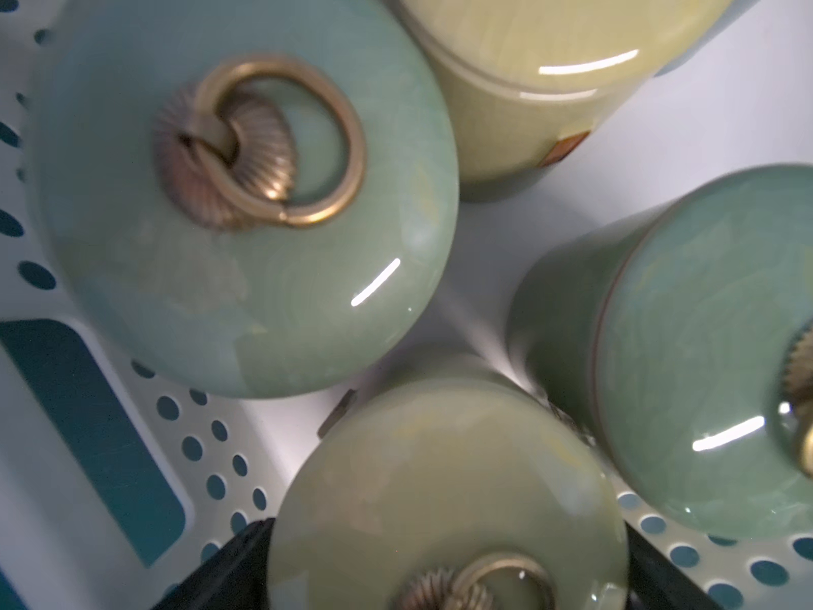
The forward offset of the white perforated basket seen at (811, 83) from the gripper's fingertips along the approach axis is 12 cm.
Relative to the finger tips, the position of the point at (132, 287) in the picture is higher.
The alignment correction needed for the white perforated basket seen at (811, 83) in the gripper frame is 16 cm right and 11 cm up.
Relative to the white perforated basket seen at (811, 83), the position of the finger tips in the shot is lower.
